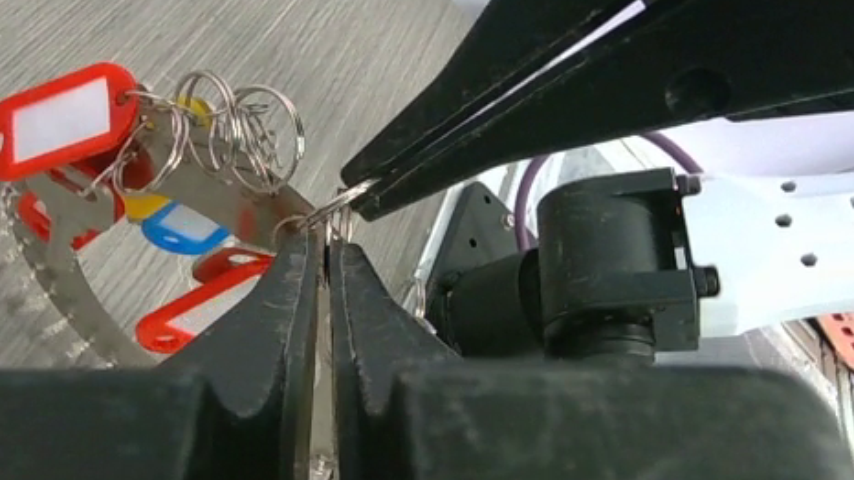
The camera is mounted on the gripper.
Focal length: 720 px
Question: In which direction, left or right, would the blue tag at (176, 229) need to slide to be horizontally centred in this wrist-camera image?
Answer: Right

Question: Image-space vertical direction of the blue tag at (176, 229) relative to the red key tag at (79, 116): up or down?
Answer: Down

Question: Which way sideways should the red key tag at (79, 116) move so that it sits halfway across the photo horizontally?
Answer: Right

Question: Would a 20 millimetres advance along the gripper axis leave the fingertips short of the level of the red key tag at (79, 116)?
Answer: Yes

